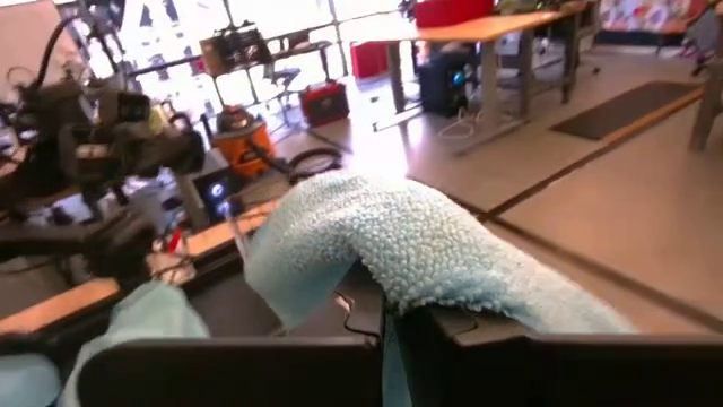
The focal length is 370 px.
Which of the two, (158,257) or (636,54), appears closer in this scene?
(158,257)

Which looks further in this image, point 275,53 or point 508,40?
point 275,53

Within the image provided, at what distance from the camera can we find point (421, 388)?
75mm

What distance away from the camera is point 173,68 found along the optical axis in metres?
4.009

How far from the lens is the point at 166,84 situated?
4022 millimetres

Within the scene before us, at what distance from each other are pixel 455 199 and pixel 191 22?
3.656 meters

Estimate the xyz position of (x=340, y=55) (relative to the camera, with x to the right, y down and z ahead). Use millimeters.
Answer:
(-255, -1875, 4744)

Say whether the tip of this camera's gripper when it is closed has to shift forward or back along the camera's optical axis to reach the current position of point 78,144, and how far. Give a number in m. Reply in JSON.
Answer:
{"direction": "forward", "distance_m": 0.275}

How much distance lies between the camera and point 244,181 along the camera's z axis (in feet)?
10.141

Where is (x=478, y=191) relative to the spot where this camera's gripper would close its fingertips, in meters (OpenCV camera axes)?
(0.744, -0.082, 2.247)

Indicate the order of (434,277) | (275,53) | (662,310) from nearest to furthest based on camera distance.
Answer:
(434,277) → (662,310) → (275,53)

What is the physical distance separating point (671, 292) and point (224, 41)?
415.3cm

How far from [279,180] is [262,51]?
1.888 metres

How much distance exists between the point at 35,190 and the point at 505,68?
130.82 inches

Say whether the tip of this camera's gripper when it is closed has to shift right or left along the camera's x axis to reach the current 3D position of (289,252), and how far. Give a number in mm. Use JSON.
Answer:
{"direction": "left", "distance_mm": 30}

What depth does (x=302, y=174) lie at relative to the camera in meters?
2.975

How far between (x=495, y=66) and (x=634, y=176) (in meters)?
1.185

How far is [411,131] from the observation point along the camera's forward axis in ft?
11.498

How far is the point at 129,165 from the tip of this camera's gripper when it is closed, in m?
0.407

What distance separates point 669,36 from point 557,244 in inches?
148.17

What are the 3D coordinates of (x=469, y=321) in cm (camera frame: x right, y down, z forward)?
(1.9, 2.1, 6.3)

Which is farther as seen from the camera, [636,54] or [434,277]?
[636,54]

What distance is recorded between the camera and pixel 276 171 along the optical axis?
10.281ft

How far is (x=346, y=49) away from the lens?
4786mm

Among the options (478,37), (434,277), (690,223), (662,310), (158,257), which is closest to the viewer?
(434,277)

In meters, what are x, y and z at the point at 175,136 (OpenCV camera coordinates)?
(-0.216, -0.076, 0.428)

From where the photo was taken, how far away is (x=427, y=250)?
7.9 centimetres
